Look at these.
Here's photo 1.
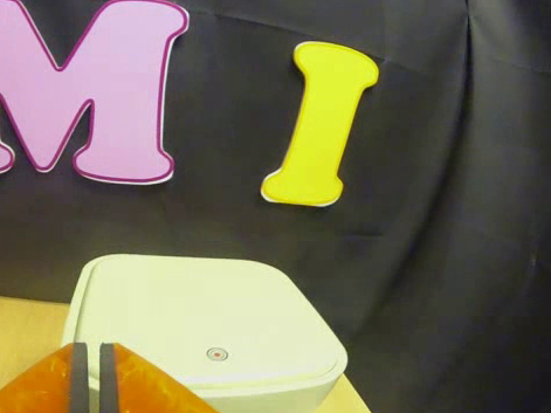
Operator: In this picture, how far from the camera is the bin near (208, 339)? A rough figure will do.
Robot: 25 centimetres
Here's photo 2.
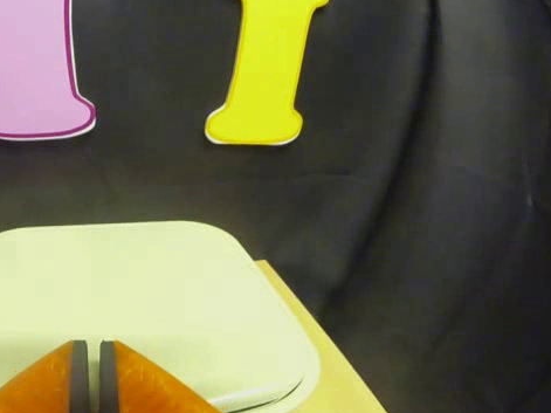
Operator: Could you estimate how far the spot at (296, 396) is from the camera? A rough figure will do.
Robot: 16 centimetres
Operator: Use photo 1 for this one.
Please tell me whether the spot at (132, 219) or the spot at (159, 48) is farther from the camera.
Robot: the spot at (132, 219)
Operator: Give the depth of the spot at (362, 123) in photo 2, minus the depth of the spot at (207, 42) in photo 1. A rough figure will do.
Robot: 14 centimetres
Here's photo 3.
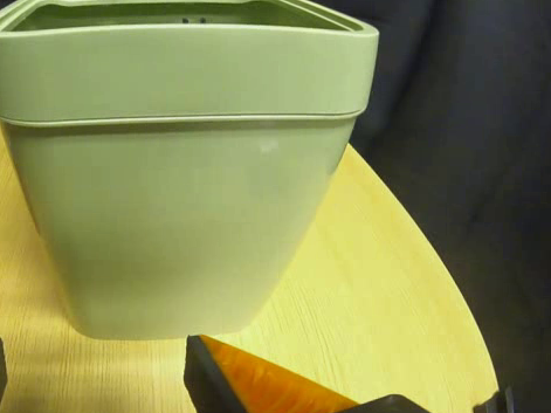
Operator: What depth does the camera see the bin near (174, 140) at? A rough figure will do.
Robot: 16 centimetres
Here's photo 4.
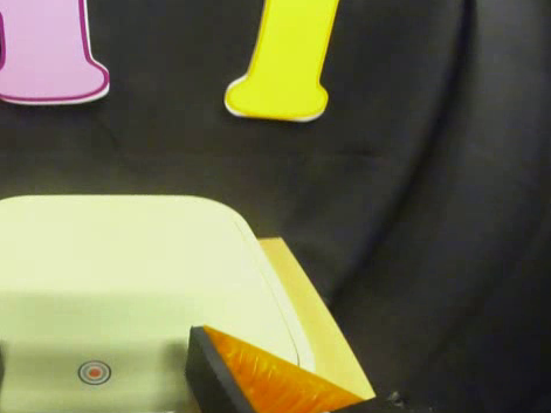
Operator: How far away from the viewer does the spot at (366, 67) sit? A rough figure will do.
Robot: 52 centimetres
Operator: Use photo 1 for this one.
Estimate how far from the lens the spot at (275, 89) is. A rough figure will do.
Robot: 55 centimetres
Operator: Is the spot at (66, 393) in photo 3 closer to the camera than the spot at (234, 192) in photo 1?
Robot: yes
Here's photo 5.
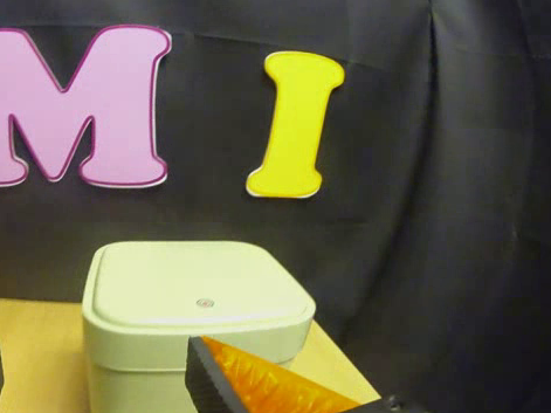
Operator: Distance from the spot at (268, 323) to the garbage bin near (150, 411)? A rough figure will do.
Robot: 13 centimetres
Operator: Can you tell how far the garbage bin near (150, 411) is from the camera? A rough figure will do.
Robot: 27 centimetres
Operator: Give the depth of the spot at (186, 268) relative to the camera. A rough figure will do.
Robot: 37 centimetres
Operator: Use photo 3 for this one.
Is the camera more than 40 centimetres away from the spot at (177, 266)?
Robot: no
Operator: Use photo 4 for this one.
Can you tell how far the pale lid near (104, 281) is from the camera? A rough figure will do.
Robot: 18 centimetres
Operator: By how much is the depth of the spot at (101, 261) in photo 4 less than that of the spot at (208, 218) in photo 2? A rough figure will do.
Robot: 40 centimetres
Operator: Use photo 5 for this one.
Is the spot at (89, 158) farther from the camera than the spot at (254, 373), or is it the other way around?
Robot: the spot at (89, 158)
